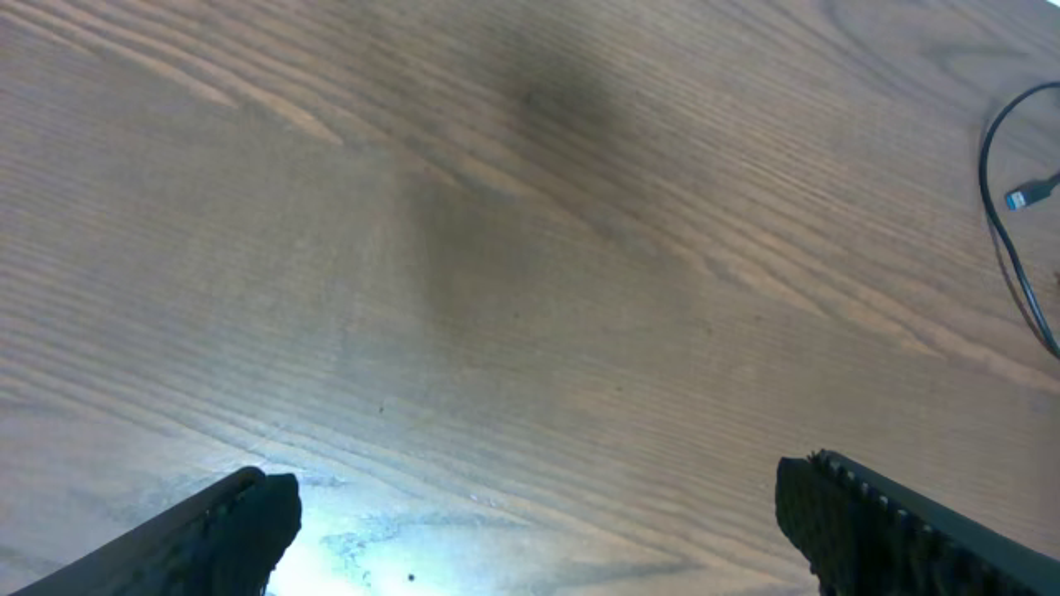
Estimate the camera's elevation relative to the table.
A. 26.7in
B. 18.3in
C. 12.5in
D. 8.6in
C

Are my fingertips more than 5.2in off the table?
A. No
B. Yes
B

